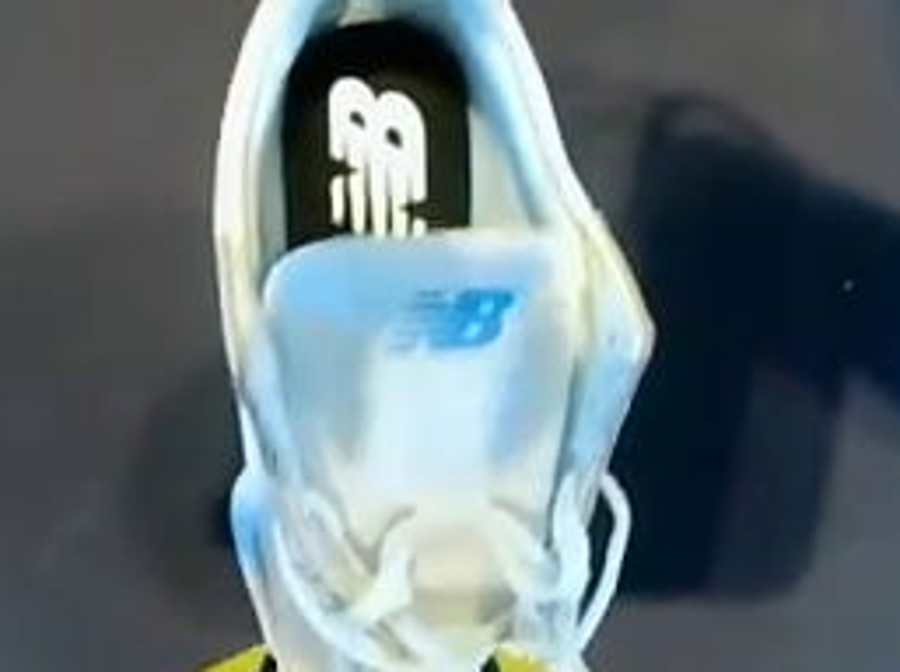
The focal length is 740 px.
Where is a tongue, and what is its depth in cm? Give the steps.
Pixel: (421, 348)
Edge pixels: (278, 398), (571, 379)
Size in pixels = sqrt((571 - 278)^2 + (398 - 379)^2) = 294 px
Real size: about 6.1 cm
Distance from the camera = focal length * real size / size in pixels = 740 * 6.1 / 294 = 15.4 cm
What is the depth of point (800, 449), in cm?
27.2
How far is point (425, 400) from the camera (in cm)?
15.2
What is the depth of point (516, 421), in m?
0.154
